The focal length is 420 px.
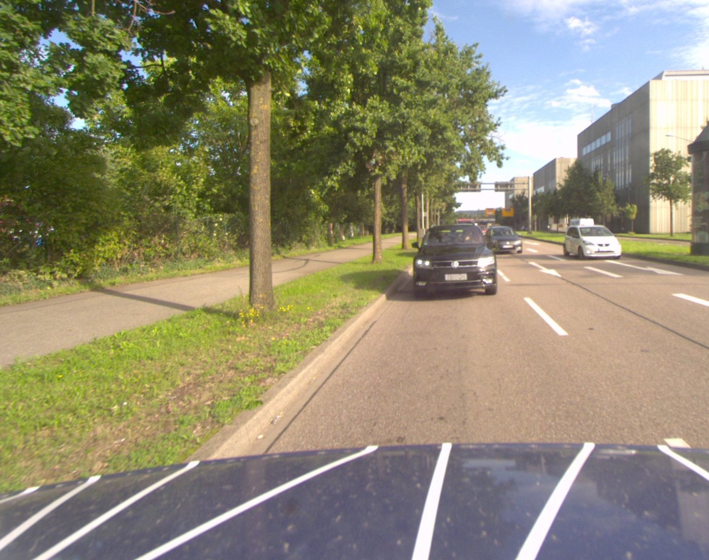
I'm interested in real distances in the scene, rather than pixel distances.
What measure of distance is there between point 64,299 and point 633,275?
46.6 feet

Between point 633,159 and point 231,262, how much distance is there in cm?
6947

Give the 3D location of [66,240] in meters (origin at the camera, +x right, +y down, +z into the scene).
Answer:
(-5.72, -0.91, 10.28)

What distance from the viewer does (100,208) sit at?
11.0 metres

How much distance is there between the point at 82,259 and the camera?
10577 mm

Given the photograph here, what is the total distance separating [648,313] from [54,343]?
9143mm

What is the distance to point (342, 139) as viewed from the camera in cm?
1553

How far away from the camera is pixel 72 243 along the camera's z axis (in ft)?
34.8

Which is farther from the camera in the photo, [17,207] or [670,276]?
[670,276]

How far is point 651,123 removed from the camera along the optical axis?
2091 inches

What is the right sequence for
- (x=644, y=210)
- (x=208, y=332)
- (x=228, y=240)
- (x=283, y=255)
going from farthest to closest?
(x=644, y=210)
(x=283, y=255)
(x=228, y=240)
(x=208, y=332)

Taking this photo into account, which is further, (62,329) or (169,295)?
(169,295)

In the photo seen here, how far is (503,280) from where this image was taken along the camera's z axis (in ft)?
40.6

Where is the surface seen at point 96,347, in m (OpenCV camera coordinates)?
(-3.20, 0.82, 6.52)

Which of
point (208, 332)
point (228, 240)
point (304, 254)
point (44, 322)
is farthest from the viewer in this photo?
point (304, 254)

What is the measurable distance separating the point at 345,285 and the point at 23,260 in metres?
6.48

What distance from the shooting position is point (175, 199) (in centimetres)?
1660

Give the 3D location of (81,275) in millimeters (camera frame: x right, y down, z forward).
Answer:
(-5476, -191, 10425)

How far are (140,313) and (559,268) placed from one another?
1254cm

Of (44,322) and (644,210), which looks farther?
(644,210)

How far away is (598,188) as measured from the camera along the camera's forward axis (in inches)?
2227

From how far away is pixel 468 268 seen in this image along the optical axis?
863 cm

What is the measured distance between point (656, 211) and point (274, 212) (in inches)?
2348
